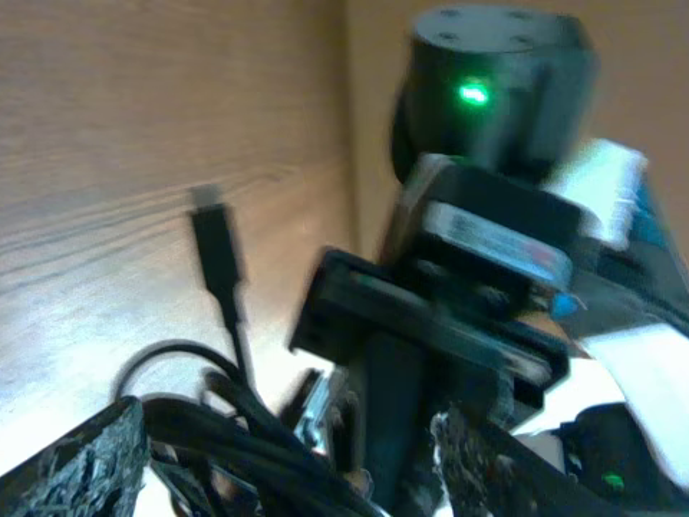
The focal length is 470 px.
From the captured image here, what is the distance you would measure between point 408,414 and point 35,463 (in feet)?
0.358

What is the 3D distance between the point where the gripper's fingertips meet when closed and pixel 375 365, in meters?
0.062

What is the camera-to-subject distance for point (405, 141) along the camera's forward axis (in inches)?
8.36

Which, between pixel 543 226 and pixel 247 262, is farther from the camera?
pixel 247 262

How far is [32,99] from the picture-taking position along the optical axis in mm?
255

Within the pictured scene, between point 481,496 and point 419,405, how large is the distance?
2.68 inches

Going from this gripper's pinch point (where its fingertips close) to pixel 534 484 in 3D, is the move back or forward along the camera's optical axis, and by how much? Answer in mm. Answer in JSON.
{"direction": "back", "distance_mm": 28}

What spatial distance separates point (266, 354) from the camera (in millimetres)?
574

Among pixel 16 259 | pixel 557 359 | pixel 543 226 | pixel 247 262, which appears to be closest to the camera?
pixel 543 226

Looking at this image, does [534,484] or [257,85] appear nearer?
[534,484]

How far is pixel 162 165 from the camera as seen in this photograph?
14.65 inches

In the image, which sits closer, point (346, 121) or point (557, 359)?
point (557, 359)

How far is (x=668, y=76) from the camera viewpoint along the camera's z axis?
71.3 centimetres

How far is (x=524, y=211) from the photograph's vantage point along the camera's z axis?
0.386 ft

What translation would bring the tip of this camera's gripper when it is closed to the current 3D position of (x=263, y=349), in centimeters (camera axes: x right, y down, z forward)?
(-9.1, 7.8, 46.9)

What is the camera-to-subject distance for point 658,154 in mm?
745

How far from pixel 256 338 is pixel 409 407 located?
0.418 metres

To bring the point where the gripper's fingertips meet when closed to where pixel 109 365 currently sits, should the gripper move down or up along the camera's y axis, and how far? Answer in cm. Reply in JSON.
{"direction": "down", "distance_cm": 4.2}

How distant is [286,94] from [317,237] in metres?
0.233

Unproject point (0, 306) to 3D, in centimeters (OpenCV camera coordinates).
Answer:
(-18.9, 2.6, 23.9)

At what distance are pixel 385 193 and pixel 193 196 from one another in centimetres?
57.6

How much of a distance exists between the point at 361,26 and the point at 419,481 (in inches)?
34.37

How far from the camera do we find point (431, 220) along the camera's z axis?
115 millimetres

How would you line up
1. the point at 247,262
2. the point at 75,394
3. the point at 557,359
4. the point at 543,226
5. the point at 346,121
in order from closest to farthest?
the point at 543,226, the point at 557,359, the point at 75,394, the point at 247,262, the point at 346,121

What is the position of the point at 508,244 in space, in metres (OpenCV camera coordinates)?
(0.039, -0.003, 0.115)

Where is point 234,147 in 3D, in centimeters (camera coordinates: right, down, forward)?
(-11.7, -11.8, 48.7)

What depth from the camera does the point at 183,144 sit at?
39.8cm
